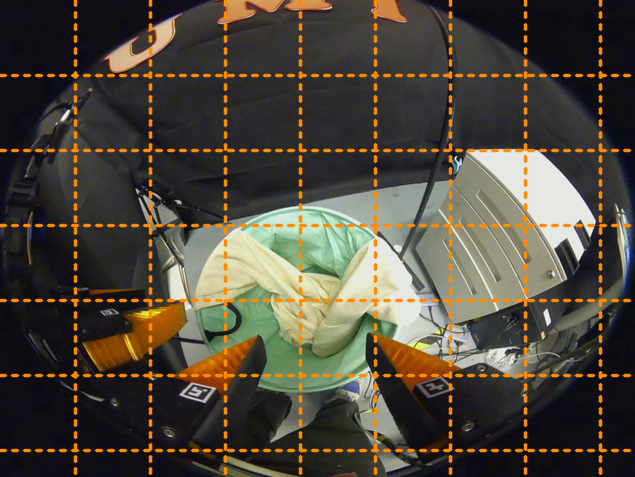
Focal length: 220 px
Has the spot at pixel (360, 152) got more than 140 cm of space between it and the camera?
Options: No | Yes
No
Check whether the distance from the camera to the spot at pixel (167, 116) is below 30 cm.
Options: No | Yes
No
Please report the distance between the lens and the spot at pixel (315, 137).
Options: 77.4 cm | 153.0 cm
77.4 cm
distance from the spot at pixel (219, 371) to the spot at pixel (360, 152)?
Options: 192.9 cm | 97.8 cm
97.8 cm
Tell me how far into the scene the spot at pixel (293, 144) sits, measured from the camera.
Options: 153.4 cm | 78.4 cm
78.4 cm
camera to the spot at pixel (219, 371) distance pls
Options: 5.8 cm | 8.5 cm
8.5 cm
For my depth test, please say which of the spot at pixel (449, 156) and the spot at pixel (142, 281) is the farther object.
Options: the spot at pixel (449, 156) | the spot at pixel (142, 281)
the spot at pixel (449, 156)
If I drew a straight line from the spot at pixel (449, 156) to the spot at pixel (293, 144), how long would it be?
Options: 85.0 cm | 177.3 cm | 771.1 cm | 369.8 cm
85.0 cm
